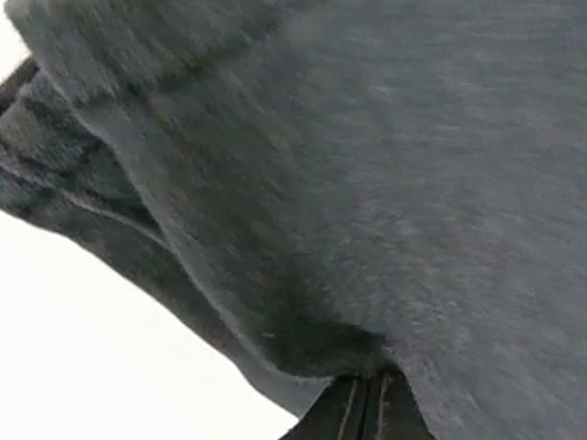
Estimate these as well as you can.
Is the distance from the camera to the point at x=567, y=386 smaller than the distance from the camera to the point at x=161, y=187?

no

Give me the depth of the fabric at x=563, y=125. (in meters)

0.142 metres

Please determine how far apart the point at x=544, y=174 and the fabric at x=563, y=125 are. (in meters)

0.010 metres

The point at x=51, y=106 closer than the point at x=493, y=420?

yes

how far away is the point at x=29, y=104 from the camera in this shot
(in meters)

0.133 metres

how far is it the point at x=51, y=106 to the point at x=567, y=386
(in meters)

0.126 metres

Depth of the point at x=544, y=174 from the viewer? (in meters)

0.145 metres

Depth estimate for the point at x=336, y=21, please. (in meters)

0.130 metres

